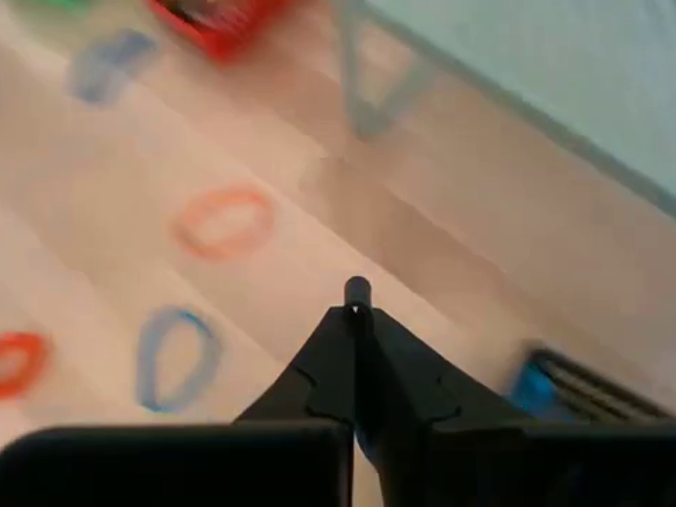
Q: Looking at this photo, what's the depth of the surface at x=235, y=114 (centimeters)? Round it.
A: 36
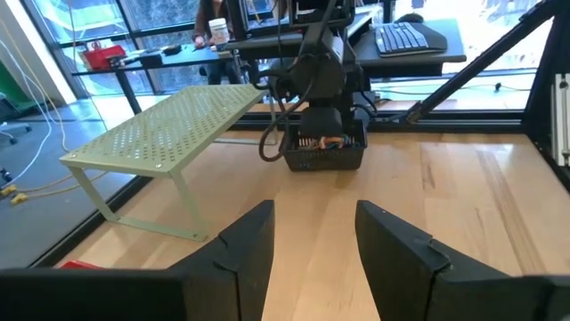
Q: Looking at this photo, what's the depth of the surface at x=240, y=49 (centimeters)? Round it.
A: 105
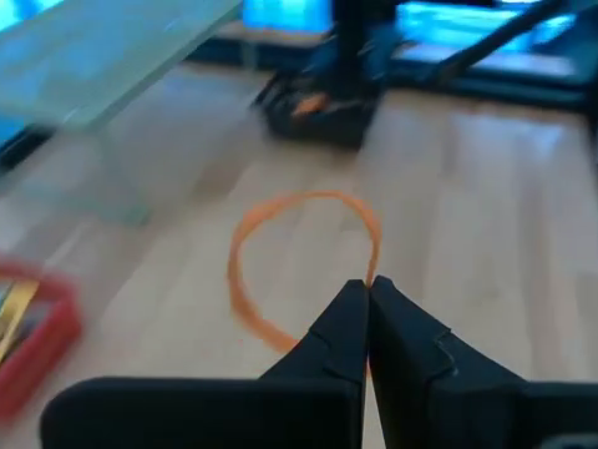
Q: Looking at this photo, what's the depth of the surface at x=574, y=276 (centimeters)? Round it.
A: 38
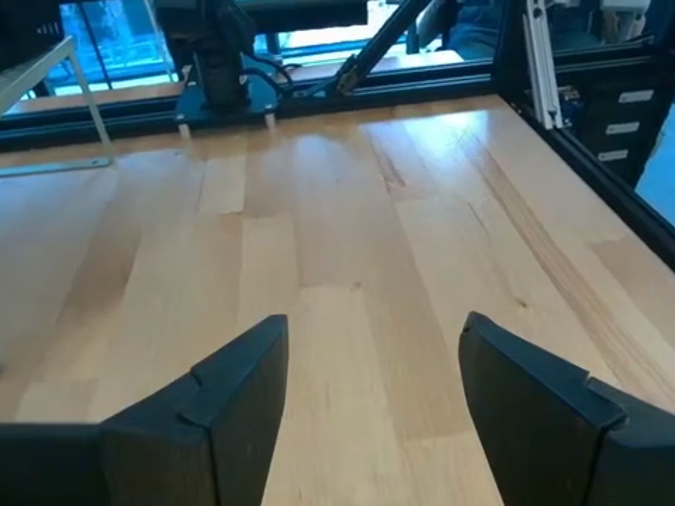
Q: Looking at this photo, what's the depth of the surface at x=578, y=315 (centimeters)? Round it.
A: 32
